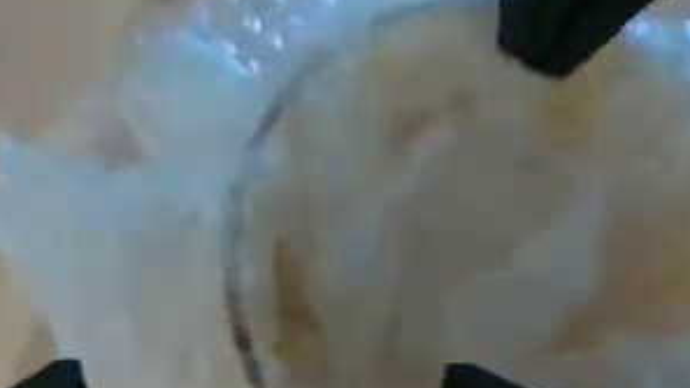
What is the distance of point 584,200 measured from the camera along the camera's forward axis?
0.130 meters

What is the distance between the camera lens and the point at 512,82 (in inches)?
5.05

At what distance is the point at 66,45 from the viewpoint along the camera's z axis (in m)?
0.188

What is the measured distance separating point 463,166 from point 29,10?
123mm

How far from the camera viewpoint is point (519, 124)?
129mm

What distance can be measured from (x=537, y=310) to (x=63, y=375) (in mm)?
75

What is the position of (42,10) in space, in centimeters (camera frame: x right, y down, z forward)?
(-7.7, -4.7, 18.7)

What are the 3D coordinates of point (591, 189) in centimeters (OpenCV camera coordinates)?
(3.9, 0.0, 13.0)

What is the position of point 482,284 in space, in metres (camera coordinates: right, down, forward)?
(0.021, 0.015, 0.125)

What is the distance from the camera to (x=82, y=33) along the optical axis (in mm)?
189

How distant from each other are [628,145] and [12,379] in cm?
14.9

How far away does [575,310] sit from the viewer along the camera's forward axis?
0.418 ft

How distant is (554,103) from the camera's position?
0.130 metres

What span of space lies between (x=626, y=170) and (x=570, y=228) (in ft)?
0.043

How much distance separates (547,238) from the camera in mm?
128

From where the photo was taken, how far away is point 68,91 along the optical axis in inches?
7.39
